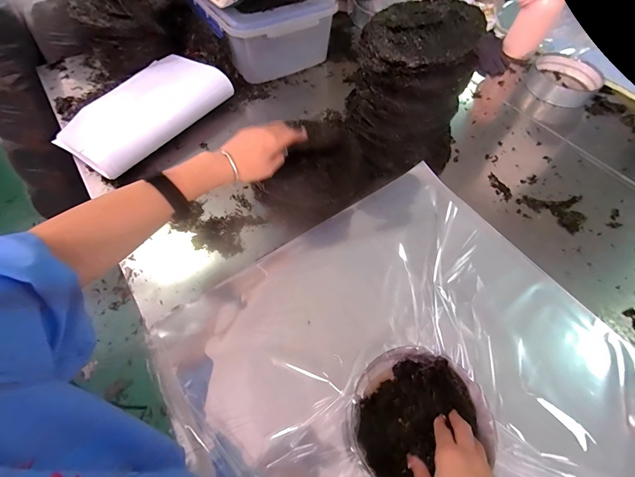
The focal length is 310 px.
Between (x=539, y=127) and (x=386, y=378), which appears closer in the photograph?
(x=386, y=378)

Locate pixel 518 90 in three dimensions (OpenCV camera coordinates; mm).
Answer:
(582, -426, 904)

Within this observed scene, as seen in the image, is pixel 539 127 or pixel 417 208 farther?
pixel 539 127

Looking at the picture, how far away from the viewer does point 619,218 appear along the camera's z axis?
2.107 feet

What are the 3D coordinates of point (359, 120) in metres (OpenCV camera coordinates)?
(0.089, -0.251, 0.666)

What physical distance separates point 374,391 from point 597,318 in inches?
16.29

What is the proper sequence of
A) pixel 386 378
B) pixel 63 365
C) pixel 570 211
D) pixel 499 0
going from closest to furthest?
pixel 63 365, pixel 386 378, pixel 570 211, pixel 499 0

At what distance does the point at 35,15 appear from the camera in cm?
79.8

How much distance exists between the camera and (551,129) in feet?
2.619

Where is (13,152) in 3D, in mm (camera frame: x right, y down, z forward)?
(-987, -280, 1015)

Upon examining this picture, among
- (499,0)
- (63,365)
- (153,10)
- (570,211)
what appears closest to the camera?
(63,365)

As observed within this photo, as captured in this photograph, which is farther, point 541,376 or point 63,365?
point 541,376

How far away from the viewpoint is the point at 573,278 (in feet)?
1.864

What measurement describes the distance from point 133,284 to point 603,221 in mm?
907

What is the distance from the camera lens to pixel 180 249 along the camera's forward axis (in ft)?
1.863

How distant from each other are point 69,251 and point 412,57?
56.1 centimetres

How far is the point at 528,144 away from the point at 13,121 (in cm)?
145.1

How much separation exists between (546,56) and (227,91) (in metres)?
0.901

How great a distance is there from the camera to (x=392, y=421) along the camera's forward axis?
432mm

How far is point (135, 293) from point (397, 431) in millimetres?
458

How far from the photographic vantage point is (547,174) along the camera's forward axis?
69.9 cm

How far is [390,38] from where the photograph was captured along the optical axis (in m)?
0.549

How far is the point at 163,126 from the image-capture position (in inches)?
26.10
